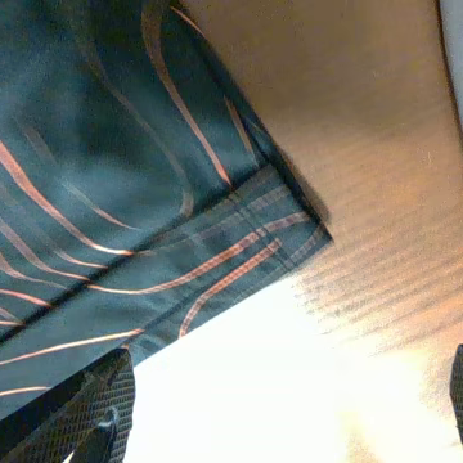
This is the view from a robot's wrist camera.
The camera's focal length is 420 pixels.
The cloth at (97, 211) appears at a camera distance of 0.147 metres.
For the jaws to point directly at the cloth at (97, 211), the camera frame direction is up.
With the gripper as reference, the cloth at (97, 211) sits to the left.
